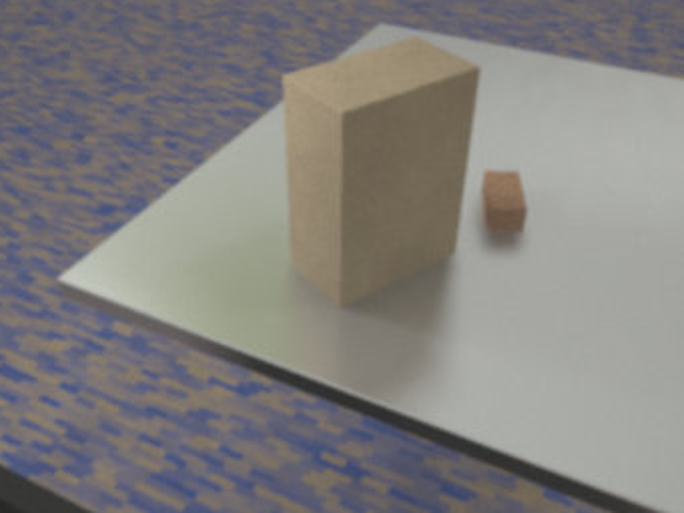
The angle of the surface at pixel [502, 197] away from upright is 89°.
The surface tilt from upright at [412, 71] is 90°.
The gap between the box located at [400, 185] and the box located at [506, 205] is 6.9 centimetres.
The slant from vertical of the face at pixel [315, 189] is 0°.
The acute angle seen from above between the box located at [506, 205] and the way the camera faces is 3°.
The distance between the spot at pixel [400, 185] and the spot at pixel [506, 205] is 21.6 centimetres.
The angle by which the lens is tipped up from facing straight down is 53°.
